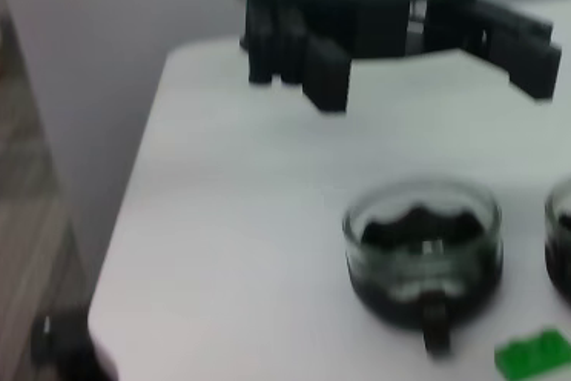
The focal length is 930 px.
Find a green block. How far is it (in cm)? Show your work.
Location: (530, 358)
Endpoints: (499, 368), (568, 343)
Size in the image = sqrt((568 - 499)^2 + (368 - 343)^2) = 73 px
Real size: about 3.2 cm
Distance = focal length * real size / size in the image = 930 * 3.2 / 73 = 40.8 cm
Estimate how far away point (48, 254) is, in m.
1.820
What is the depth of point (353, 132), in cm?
64.4
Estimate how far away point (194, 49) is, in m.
0.834
